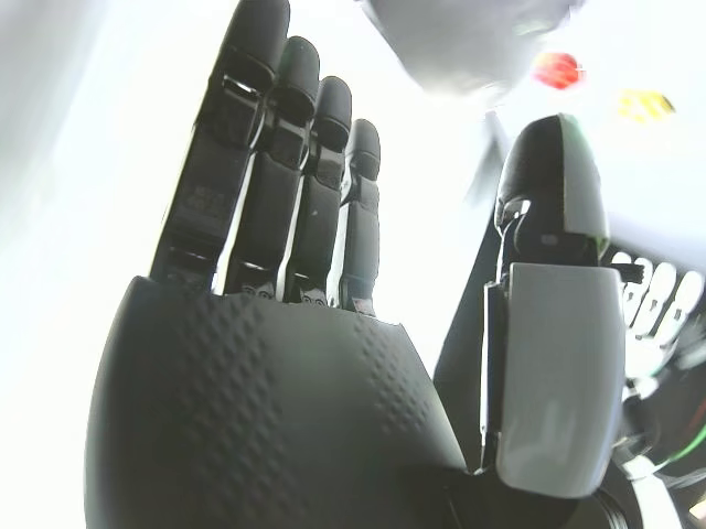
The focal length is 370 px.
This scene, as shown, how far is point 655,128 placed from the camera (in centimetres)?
45.4

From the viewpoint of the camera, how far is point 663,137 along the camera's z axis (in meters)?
0.46

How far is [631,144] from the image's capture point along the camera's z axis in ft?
1.64
